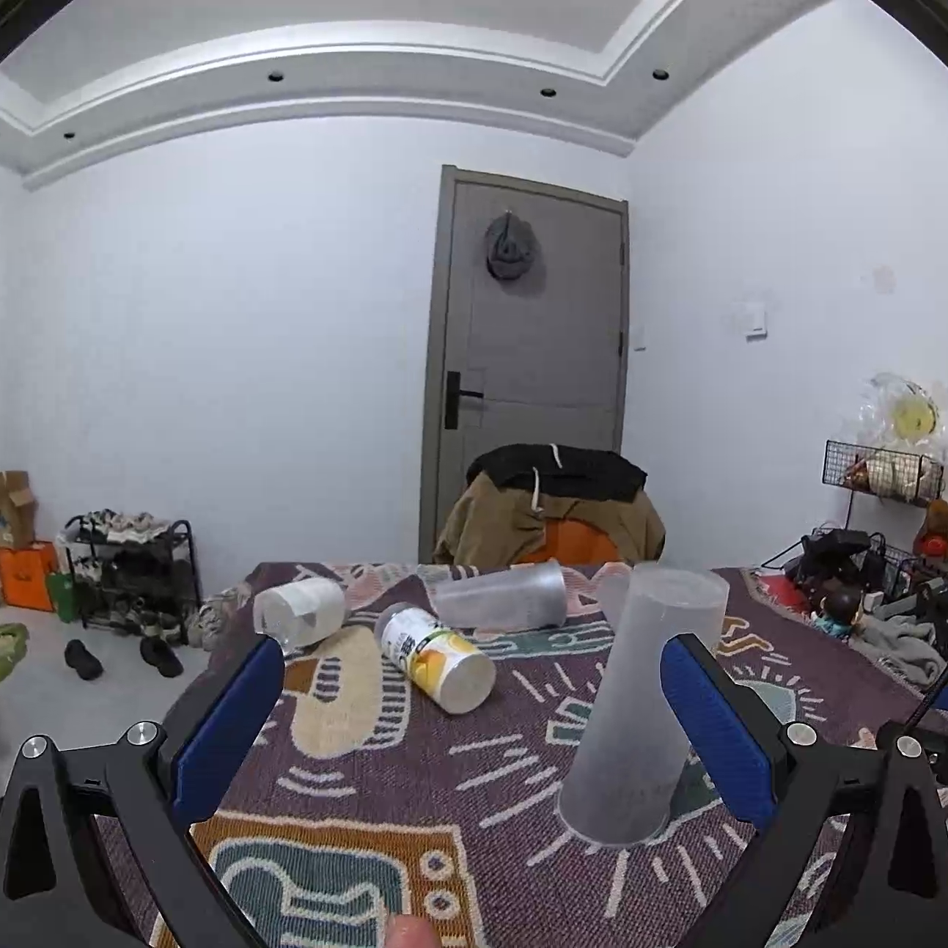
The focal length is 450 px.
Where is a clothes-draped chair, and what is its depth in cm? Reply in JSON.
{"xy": [556, 508], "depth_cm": 123.8}
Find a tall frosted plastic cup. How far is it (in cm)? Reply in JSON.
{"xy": [641, 707], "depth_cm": 21.4}
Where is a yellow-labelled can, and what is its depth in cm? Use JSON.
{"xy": [440, 658], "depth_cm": 36.9}
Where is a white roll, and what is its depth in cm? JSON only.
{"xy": [300, 612], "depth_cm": 42.4}
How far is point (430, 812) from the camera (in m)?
0.26
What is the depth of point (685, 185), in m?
1.27
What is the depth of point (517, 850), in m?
0.23
